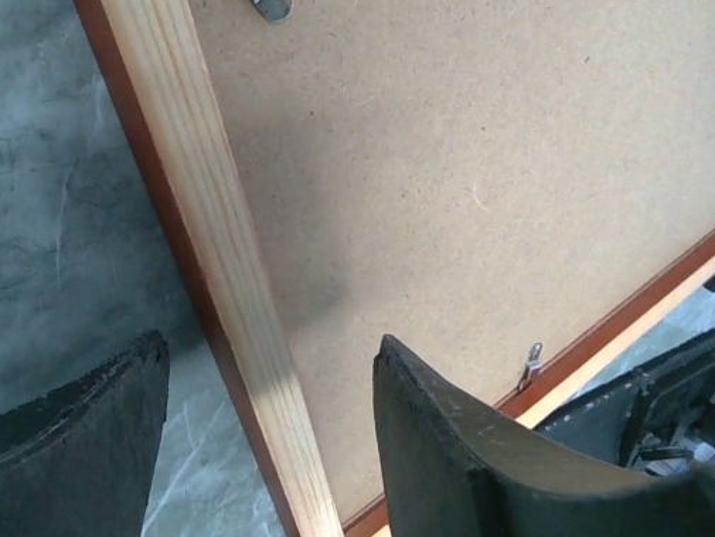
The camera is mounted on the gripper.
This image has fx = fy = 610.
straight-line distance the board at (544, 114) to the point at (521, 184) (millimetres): 22
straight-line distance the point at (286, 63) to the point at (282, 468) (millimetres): 109
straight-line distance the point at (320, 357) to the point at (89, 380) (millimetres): 79
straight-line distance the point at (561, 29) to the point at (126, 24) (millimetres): 130
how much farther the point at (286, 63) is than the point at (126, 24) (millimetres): 31
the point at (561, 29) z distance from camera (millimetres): 180
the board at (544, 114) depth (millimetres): 192
